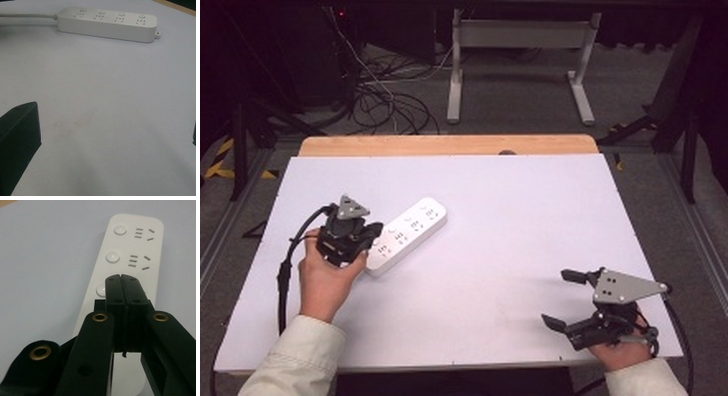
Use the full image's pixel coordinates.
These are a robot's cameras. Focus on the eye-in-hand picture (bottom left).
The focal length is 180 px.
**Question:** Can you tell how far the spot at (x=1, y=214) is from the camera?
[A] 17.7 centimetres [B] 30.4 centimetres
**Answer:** B

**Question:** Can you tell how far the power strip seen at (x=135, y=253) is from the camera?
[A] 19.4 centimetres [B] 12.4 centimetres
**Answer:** A

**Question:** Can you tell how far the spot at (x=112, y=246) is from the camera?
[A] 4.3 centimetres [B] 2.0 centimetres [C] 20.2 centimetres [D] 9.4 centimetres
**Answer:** C

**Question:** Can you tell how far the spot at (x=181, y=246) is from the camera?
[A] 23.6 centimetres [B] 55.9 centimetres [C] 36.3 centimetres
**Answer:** A

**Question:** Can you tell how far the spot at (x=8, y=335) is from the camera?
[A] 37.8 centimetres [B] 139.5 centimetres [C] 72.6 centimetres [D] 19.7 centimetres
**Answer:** D

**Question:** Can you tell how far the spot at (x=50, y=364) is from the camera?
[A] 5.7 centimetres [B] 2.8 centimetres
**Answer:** A

